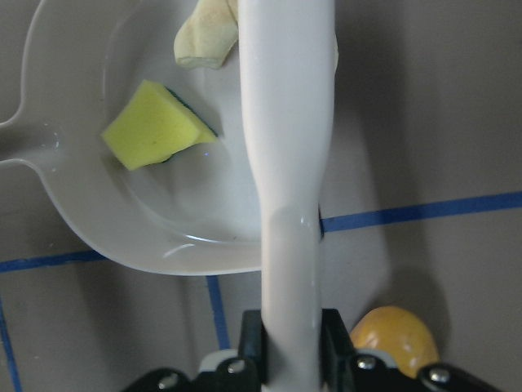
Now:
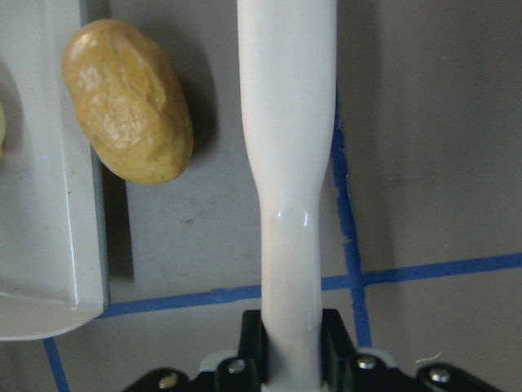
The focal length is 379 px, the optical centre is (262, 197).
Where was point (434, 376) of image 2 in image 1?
on the gripper
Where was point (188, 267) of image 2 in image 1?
out of view
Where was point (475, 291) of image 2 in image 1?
out of view
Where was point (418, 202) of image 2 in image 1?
out of view
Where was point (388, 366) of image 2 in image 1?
on the gripper
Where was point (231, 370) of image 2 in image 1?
on the gripper
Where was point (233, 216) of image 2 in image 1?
out of view
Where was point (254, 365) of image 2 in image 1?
on the gripper
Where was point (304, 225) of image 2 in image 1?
moved
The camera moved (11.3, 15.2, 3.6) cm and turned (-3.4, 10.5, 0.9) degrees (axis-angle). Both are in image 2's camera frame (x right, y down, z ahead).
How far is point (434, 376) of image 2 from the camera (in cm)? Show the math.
Same point in image 1: it moves with the camera, so can't triangulate
Estimated depth ≈ 10.5 cm
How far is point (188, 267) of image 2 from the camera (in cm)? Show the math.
Same point in image 1: out of view, so can't triangulate
Estimated depth ≈ 27.2 cm
